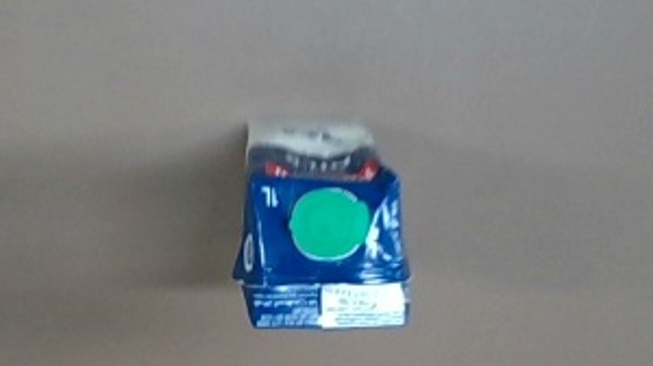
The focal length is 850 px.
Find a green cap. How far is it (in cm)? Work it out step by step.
Pixel: (329, 223)
Opposite edges: (290, 224), (368, 224)
Apparent size = 368 - 290 = 78 px
Actual size ~ 3.6 cm
Depth = focal length * actual size / apparent size = 850 * 3.6 / 78 = 39.2 cm
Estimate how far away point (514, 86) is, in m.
0.569
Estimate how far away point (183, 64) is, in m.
0.563
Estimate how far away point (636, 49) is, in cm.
56.5
